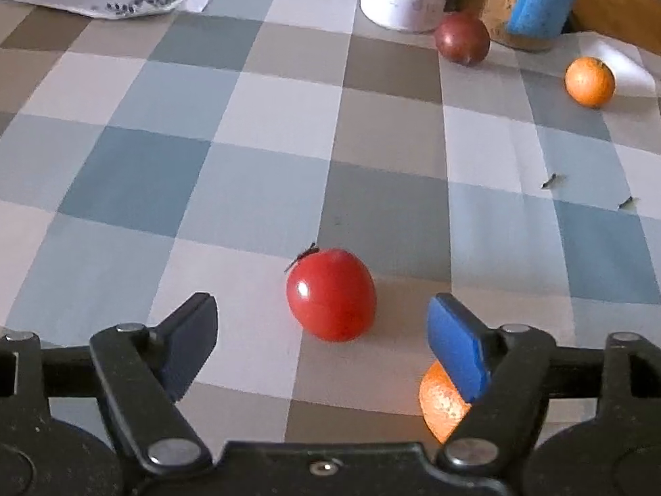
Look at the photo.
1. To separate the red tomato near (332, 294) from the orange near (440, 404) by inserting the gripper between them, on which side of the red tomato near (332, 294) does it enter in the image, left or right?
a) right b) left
a
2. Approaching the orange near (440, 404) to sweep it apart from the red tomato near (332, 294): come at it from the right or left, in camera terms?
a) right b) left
b
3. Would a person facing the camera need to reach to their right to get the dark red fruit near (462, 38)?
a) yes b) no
b
